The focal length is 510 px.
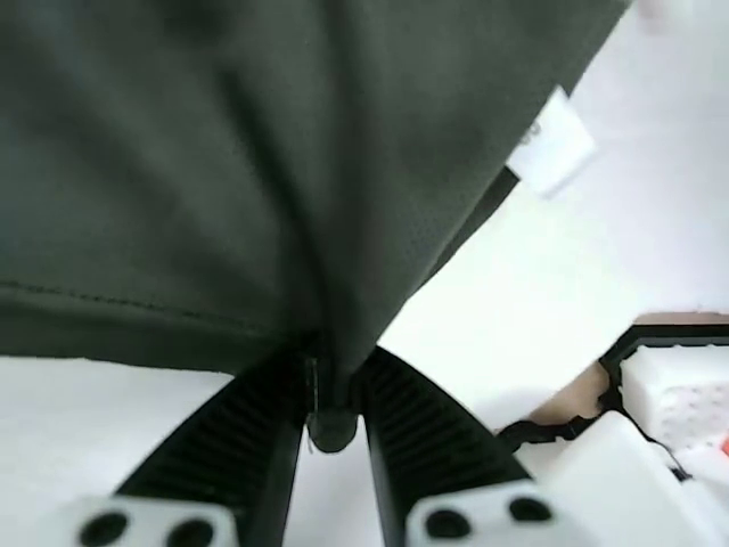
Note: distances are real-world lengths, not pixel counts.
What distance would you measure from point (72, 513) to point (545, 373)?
0.485ft

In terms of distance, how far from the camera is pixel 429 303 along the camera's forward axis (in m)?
0.15

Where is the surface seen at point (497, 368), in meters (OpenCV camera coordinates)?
(0.045, 0.031, 0.172)

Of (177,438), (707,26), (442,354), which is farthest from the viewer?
(442,354)

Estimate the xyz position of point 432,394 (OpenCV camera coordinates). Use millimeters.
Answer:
(14, 25, 105)

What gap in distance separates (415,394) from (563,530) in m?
0.04

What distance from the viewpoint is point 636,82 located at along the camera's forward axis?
12.8 centimetres

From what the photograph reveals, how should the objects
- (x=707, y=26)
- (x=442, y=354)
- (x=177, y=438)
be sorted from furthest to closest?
1. (x=442, y=354)
2. (x=707, y=26)
3. (x=177, y=438)

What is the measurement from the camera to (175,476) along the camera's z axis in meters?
0.08

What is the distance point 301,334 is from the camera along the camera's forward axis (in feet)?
0.43

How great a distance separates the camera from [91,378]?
13.9 cm

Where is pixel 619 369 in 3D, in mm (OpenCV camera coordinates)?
(93, 35, 188)

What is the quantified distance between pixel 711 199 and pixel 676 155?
0.02 metres

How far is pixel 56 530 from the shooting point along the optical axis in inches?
2.74

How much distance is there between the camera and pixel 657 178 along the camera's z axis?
0.15 metres

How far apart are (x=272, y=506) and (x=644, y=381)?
5.65 inches

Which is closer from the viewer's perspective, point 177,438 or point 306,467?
point 177,438

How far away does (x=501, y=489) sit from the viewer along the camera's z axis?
0.259 ft

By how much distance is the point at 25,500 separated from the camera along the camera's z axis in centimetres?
15.7

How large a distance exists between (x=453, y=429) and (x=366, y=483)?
10.9cm

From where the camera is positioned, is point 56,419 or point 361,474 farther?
point 361,474

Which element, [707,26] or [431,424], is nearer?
[431,424]

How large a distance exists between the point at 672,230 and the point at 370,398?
11.2cm
